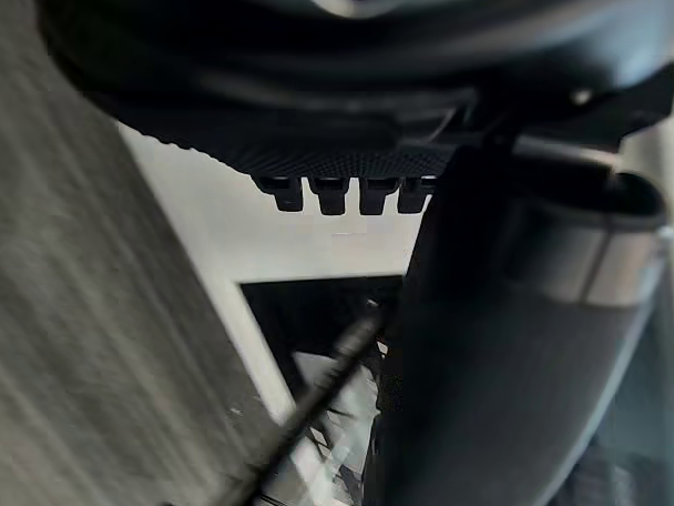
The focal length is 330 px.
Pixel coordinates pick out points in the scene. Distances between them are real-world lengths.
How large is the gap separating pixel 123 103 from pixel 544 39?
0.199 feet

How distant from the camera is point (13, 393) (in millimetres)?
495

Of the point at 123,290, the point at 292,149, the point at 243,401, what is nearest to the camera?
the point at 292,149

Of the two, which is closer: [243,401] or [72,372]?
[72,372]

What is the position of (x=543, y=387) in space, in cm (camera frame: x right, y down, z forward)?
(3.0, 2.0, 4.6)

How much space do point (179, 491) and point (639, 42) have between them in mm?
904

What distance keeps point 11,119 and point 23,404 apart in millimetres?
437

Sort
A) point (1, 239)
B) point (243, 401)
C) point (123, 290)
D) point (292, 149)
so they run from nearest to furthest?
point (292, 149) < point (1, 239) < point (123, 290) < point (243, 401)

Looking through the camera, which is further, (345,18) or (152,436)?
(152,436)

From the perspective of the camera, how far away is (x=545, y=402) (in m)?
0.047

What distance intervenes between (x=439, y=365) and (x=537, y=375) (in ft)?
0.045

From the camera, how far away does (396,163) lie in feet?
0.218

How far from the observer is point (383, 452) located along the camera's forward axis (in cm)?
6.3

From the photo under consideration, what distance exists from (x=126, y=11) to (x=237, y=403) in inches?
35.08

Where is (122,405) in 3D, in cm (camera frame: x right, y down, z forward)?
(-39.7, 28.3, 61.1)

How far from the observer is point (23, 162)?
1.733 feet

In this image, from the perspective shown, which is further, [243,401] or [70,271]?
[243,401]

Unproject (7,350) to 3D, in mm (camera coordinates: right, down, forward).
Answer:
(-492, 145, 494)

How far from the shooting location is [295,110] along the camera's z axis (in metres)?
0.050

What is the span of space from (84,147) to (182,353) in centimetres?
42.8

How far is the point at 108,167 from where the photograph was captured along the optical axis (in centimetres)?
62.2

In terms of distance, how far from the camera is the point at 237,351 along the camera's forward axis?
0.733 meters

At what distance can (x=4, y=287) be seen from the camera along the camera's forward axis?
0.499m
